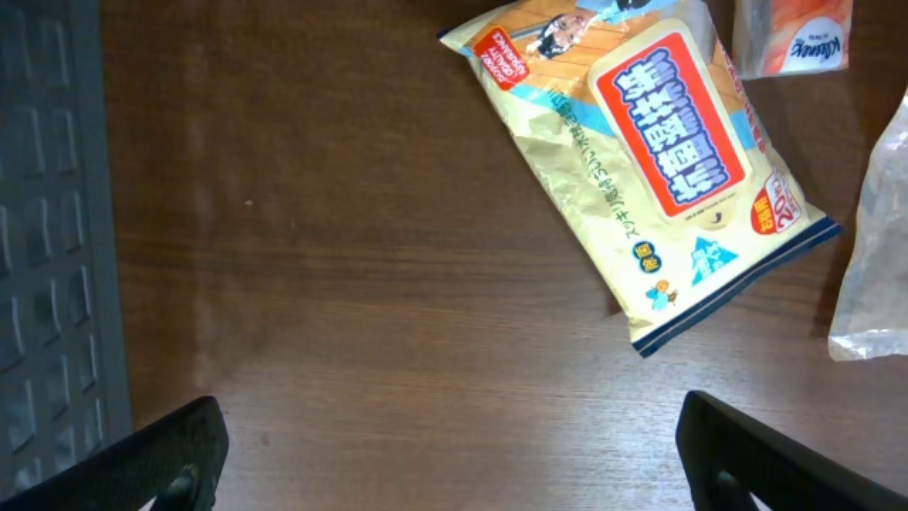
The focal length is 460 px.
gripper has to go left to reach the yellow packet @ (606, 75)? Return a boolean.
False
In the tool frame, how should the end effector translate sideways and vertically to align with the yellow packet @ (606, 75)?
The gripper should go 7.7 cm right and 5.2 cm up.
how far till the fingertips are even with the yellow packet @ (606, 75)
Close to 17.9 cm.
